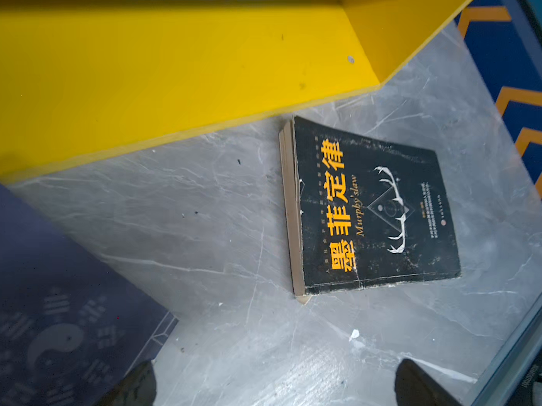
If an object sitting exactly at the photo's centre swapped places with the navy book seen at <35, 327>, which way would that object move, left or right?
Options: left | right
left
Suppose the navy book seen at <35, 327> and the black book seen at <370, 225> trade spots. Would the navy book seen at <35, 327> then be the one farther left in the image?
Options: no | yes
no
Which of the black book seen at <370, 225> or the navy book seen at <35, 327> survives longer if the picture is cropped downward from its top?
Options: the navy book | the black book
the navy book
After turning this image 90 degrees to the right, is the black book seen at <370, 225> in the top or bottom half?
Options: bottom | top
bottom
